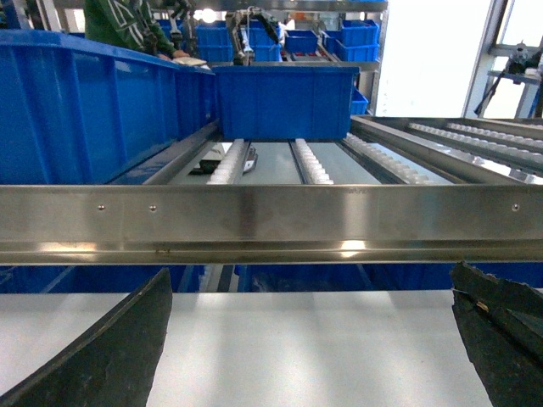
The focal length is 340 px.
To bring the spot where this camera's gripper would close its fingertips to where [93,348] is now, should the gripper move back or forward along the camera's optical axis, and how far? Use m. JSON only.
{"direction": "back", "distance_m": 0.031}

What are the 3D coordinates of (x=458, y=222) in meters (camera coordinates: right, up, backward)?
(0.205, -0.013, -0.390)

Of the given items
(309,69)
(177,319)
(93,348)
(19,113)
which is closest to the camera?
(93,348)

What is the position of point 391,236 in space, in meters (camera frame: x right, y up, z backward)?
(0.129, -0.029, -0.392)

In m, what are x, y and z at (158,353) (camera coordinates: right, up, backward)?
(-0.034, -0.040, -0.096)

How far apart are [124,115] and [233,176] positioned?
0.586ft

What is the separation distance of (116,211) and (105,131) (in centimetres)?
13.5

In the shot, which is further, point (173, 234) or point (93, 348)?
point (173, 234)

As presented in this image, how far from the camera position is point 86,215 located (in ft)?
1.213

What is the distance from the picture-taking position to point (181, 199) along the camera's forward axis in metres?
0.366

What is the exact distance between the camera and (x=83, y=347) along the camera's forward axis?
0.228ft

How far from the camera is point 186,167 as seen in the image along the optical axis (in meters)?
0.569

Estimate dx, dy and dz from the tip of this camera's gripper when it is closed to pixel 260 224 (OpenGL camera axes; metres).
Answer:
(-0.028, 0.008, -0.279)

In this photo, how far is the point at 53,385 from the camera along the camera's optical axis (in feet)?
0.202

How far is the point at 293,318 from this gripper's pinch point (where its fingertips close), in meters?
0.354

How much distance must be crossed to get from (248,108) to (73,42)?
509mm

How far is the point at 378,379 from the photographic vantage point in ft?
1.193

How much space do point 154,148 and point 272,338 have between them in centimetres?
41.6

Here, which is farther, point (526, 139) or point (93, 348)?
point (526, 139)

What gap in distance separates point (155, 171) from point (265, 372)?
0.266 m

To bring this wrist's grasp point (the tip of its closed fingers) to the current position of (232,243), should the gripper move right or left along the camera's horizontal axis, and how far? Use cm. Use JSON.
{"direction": "left", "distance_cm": 6.2}

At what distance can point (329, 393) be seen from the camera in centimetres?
35.0

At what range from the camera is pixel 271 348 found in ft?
1.300

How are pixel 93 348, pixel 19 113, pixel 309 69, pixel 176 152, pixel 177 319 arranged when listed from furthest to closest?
pixel 309 69, pixel 176 152, pixel 177 319, pixel 19 113, pixel 93 348

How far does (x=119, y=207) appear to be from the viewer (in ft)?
1.203

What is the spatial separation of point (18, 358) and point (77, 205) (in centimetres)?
18.8
